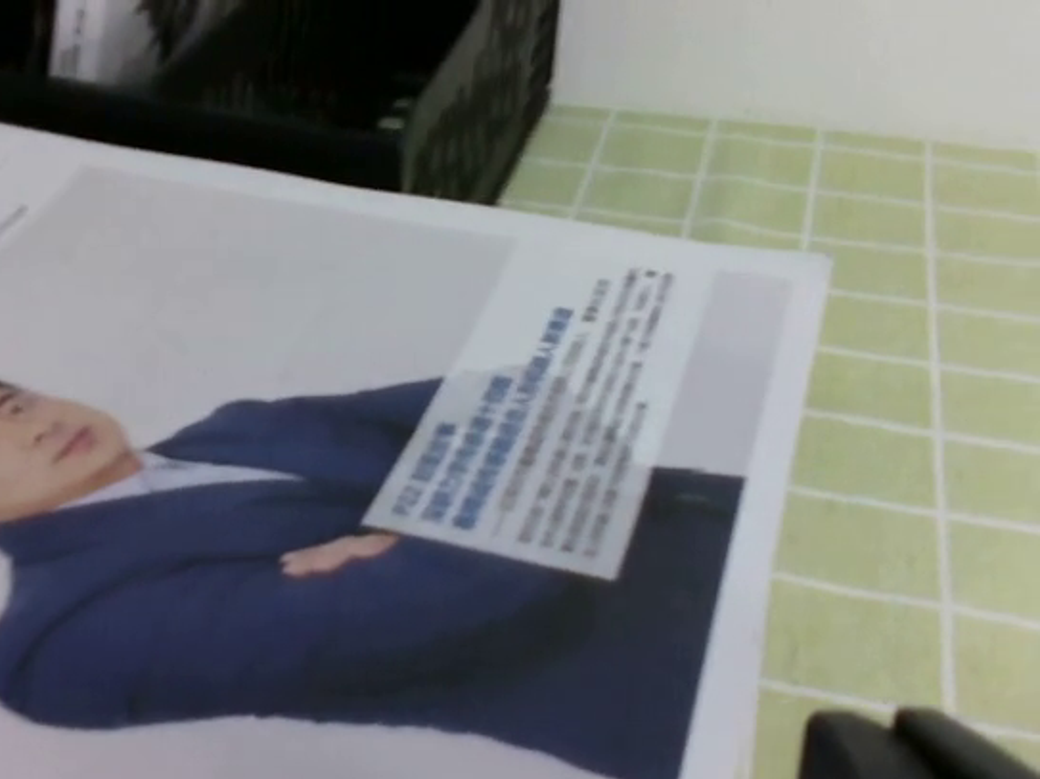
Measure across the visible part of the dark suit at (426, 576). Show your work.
Actual size ≈ 13.1 cm
Edges: (7, 524), (708, 612)
Apparent size = √((708 − 7)² + (612 − 524)²) = 707 px
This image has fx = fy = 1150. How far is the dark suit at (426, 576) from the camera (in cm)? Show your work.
Distance = focal length × actual size / apparent size = 1150 × 13.1 / 707 = 21.3 cm
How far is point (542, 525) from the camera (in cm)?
22.1
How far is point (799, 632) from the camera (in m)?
0.319
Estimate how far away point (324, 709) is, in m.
0.187
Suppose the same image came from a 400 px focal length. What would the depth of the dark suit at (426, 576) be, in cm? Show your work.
Distance = focal length × actual size / apparent size = 400 × 13.1 / 707 = 7.4 cm
